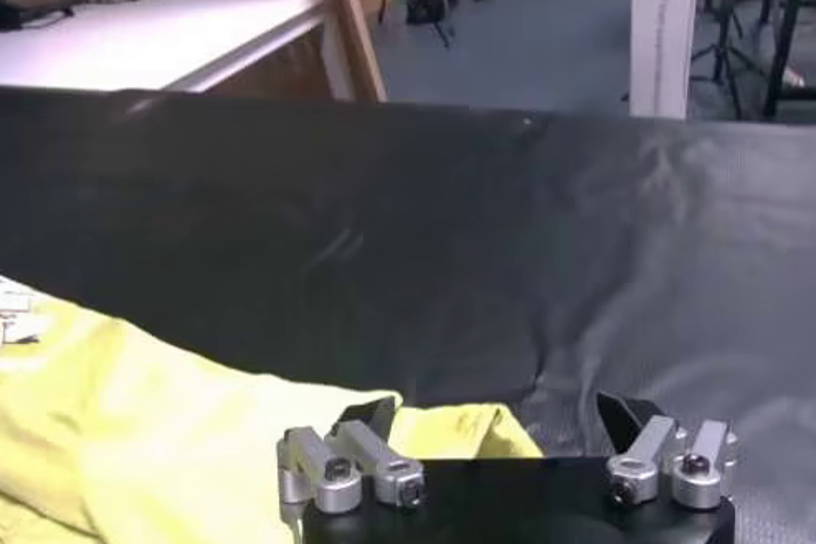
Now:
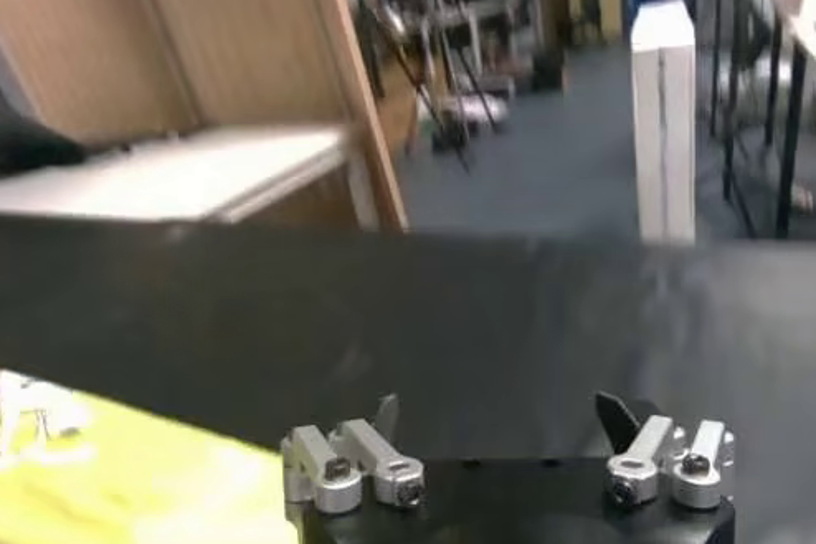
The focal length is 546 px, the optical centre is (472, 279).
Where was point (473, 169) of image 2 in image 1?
[452, 42]
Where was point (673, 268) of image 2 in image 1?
[673, 145]
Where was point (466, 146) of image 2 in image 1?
[445, 15]
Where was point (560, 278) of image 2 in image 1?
[556, 156]
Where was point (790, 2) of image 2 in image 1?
out of view
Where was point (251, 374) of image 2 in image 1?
[236, 254]
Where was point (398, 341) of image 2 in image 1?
[388, 220]
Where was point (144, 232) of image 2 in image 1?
[101, 104]
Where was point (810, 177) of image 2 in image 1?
[803, 58]
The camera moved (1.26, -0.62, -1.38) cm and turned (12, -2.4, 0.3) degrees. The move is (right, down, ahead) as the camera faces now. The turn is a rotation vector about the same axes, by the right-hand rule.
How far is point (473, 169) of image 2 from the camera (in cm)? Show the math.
Match in image 1: (452, 42)
Lens distortion: small
With the camera's turn undone = (452, 42) rotated by (-12, 2.4, -0.3) degrees = (475, 168)
Parallax in x = 475 - 473 = 2 px, too small to triangulate
Estimated depth ≈ 345.8 cm
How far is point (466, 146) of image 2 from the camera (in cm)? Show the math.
Match in image 1: (445, 15)
Lens distortion: small
With the camera's turn undone = (445, 15) rotated by (-12, 2.4, -0.3) degrees = (468, 145)
Parallax in x = 468 - 466 = 2 px, too small to triangulate
Estimated depth ≈ 387.5 cm
